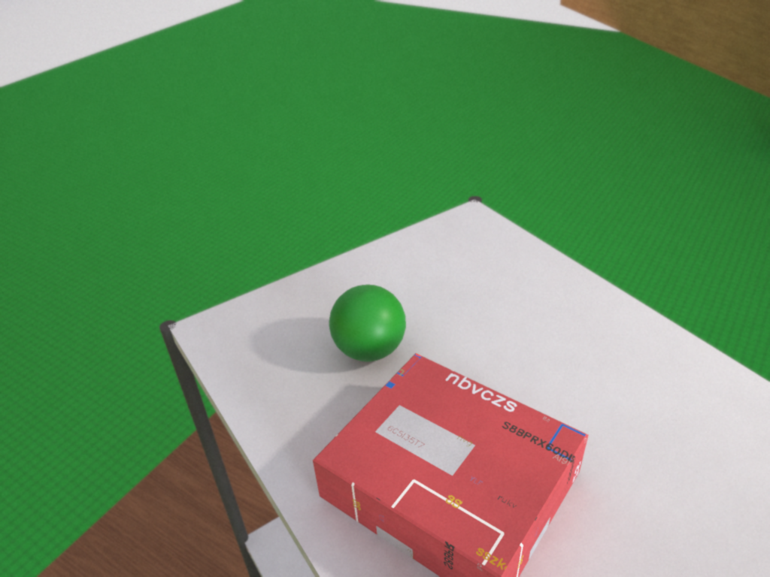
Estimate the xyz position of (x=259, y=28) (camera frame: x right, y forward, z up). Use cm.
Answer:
(-100.7, 502.6, 208.3)

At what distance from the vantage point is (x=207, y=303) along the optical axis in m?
2.32

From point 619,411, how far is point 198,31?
213.23 inches

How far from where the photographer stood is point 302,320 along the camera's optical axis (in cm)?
35.9

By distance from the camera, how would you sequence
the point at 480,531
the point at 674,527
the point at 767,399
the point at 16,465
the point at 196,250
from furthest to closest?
the point at 196,250, the point at 16,465, the point at 767,399, the point at 674,527, the point at 480,531

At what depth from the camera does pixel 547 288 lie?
1.219ft

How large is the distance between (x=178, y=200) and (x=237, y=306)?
8.950 ft

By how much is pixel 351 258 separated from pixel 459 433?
0.17m

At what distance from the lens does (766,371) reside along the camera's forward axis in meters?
1.94

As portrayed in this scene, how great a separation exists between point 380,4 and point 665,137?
10.276 feet

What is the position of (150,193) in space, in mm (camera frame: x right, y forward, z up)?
(-1118, 2991, 453)

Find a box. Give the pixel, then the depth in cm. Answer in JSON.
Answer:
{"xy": [451, 471], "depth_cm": 24.4}

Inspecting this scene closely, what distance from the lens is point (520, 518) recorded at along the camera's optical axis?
227mm

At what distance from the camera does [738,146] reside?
10.133 feet

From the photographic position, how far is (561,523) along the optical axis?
25.4 centimetres

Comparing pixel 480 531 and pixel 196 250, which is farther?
pixel 196 250

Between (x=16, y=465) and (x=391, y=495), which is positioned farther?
(x=16, y=465)

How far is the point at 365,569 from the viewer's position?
9.56 inches
